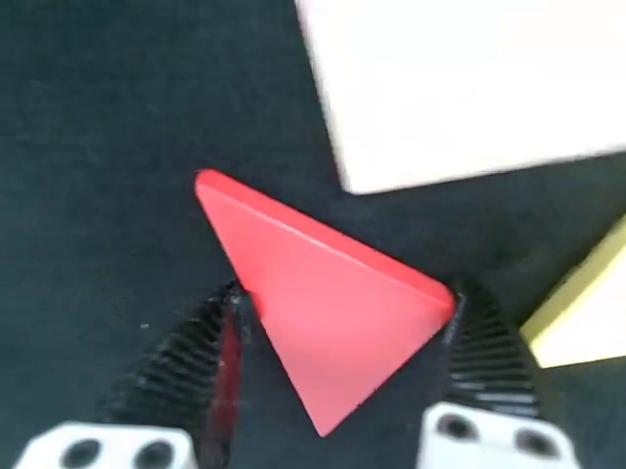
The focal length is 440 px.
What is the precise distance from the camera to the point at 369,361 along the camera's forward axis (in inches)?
5.18

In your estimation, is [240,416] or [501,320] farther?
[240,416]

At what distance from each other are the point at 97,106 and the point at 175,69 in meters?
0.02

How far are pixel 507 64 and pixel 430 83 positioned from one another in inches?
0.65

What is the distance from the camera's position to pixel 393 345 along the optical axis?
0.417 feet

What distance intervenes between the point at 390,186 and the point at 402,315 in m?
0.04

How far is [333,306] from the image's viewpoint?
0.403 ft

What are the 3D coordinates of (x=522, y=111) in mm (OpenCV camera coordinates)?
(49, -26, 102)

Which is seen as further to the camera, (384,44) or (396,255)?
(396,255)

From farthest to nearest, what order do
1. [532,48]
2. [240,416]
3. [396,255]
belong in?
[240,416] > [396,255] > [532,48]

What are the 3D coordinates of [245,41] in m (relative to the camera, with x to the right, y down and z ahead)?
(-0.013, -0.041, 0.099)

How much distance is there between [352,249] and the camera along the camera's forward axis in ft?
0.38

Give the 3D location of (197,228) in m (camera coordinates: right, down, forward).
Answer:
(-0.030, 0.000, 0.120)

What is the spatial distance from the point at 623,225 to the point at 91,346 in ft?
0.52

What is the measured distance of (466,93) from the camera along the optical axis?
0.331 ft

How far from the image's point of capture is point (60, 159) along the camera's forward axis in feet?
0.37

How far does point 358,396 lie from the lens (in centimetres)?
14.2

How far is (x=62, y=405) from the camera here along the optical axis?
6.20 inches

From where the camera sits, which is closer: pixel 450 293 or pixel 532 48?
pixel 532 48

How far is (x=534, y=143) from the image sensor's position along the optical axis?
0.10m

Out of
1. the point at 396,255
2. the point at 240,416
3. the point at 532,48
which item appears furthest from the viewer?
the point at 240,416

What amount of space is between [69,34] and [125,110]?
0.02 m

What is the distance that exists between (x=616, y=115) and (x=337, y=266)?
7.4 centimetres
